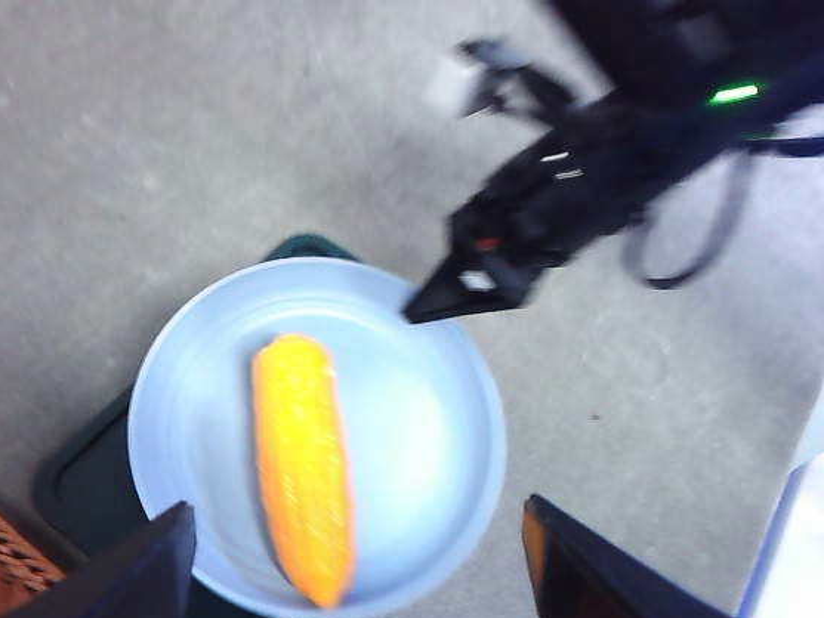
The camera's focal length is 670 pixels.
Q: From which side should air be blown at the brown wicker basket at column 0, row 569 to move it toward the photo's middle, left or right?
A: left
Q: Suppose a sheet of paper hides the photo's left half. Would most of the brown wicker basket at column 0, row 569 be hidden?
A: yes
